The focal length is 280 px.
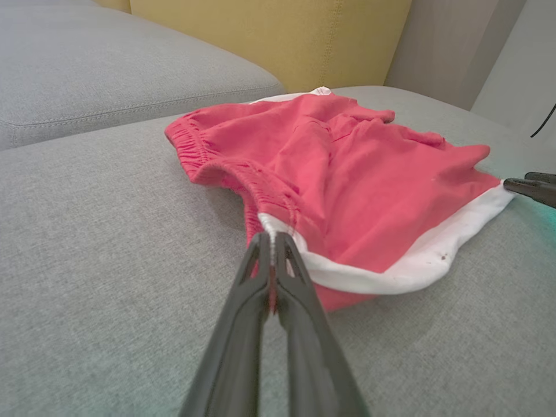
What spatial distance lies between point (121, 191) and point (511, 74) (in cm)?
110.1

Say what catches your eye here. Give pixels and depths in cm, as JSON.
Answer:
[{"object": "garment", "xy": [353, 185], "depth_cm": 22.6}, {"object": "yellow back cushion", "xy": [273, 35], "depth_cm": 69.7}]

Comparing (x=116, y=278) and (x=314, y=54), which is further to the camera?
(x=314, y=54)

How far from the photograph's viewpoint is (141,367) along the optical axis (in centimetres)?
11.6

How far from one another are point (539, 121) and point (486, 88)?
184 mm

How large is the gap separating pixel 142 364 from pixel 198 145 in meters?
0.140

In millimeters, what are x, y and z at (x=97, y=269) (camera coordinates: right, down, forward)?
(-98, 33, 149)

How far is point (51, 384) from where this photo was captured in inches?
4.16

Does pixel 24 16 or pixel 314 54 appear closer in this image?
pixel 314 54

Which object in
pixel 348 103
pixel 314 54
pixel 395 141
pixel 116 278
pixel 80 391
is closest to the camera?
pixel 80 391

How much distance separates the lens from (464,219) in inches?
8.74

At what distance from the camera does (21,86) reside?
0.419 m

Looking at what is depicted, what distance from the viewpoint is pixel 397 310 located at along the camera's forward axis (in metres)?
0.158

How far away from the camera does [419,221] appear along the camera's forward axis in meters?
0.194

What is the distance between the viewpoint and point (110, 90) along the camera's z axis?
0.447 meters

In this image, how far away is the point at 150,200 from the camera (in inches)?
7.75

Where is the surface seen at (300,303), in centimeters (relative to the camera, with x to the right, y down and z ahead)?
(0.6, 2.5, 7.3)

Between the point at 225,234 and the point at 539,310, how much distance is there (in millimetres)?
213
